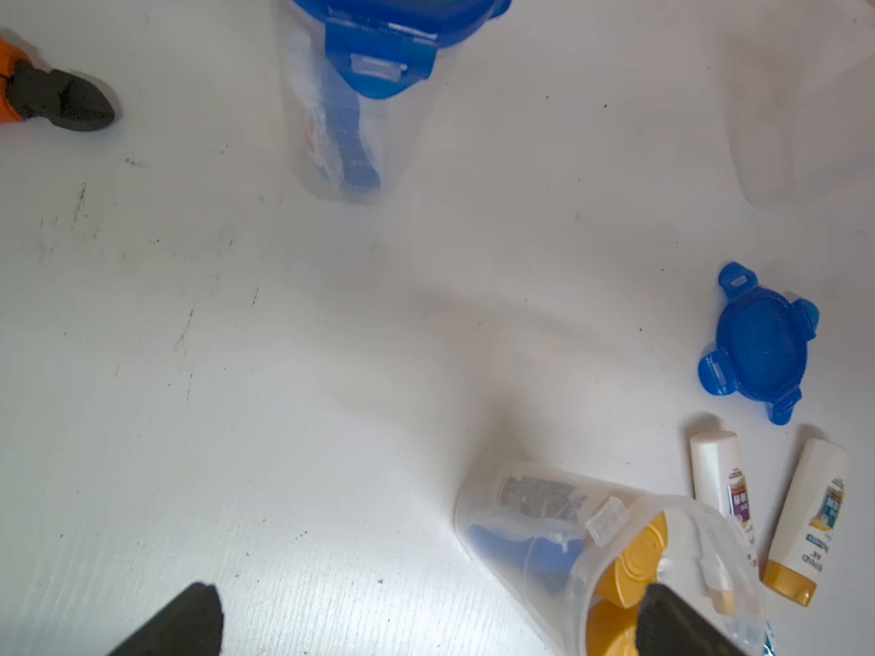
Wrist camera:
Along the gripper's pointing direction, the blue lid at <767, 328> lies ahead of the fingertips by 25 centimetres.
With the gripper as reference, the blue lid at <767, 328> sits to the right.
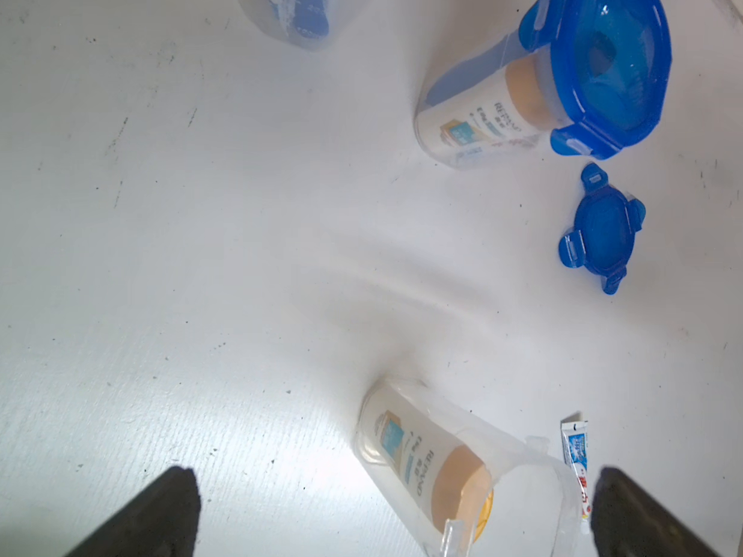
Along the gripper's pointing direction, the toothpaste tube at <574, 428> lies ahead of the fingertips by 23 centimetres.
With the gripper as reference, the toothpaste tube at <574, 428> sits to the right.
